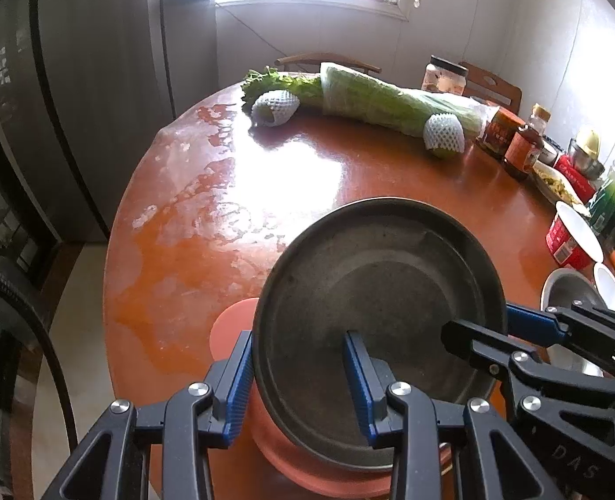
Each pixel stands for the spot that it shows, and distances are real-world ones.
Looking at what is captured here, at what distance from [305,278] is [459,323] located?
3.13 inches

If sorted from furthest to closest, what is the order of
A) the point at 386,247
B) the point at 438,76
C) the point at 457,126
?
the point at 438,76, the point at 457,126, the point at 386,247

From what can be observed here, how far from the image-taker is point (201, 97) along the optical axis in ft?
3.118

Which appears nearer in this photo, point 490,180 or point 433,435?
point 433,435

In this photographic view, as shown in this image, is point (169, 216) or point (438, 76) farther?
point (438, 76)

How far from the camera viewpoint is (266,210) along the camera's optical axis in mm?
243

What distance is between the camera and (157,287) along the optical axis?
0.594ft

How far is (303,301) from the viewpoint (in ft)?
0.417

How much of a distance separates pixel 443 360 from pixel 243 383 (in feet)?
0.353

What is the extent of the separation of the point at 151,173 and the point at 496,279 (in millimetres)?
341

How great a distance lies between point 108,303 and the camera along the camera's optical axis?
0.544 feet

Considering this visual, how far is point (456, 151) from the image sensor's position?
32.9 centimetres

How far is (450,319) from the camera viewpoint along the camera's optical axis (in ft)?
0.436

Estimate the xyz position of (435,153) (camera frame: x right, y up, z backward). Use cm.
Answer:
(18.6, 14.3, -34.5)

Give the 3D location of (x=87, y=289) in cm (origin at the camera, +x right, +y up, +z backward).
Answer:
(-101.6, -16.5, -93.6)

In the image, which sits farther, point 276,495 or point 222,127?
point 222,127

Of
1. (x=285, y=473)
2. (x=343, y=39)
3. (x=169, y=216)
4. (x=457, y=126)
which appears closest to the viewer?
(x=285, y=473)

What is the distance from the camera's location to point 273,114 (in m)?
0.332

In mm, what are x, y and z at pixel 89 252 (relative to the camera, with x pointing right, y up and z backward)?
(-1119, 7, -1062)

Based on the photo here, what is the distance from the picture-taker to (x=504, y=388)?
0.074 m

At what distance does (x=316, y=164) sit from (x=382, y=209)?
19.3 centimetres

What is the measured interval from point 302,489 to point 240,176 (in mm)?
280

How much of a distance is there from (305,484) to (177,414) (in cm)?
7.1
